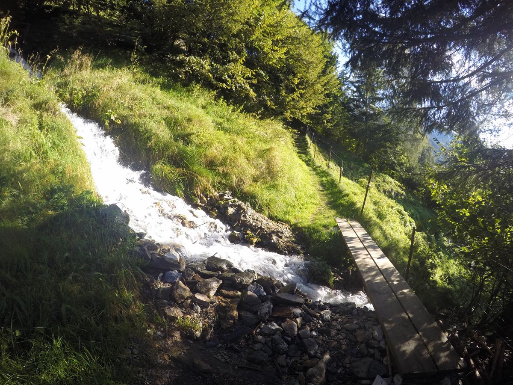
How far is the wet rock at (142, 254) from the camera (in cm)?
407.0
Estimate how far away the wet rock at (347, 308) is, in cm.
441.4
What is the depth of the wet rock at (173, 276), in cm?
402.3
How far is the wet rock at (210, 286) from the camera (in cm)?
405.5
